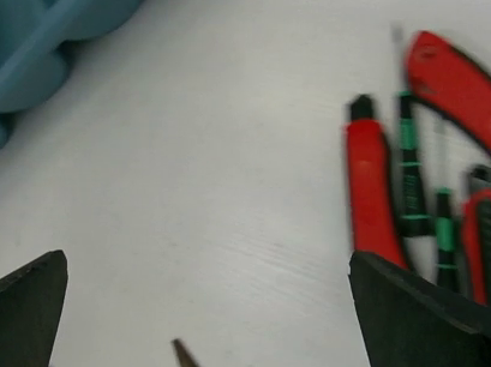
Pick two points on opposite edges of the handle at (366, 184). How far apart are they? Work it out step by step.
True size ≈ 2.6 cm
Opposite edges: (349, 188), (389, 181)
Size in the image = √((389 − 349)² + (188 − 181)²) = 41 px
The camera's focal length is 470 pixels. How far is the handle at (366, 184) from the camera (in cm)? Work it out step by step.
Distance = focal length × true size ÷ size in the image = 470 × 2.6 ÷ 41 = 29.8 cm
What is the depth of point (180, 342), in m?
0.422
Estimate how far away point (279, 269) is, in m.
0.370
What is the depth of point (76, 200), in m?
0.497
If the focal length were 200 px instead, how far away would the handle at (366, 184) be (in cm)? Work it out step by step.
Distance = focal length × true size ÷ size in the image = 200 × 2.6 ÷ 41 = 12.7 cm
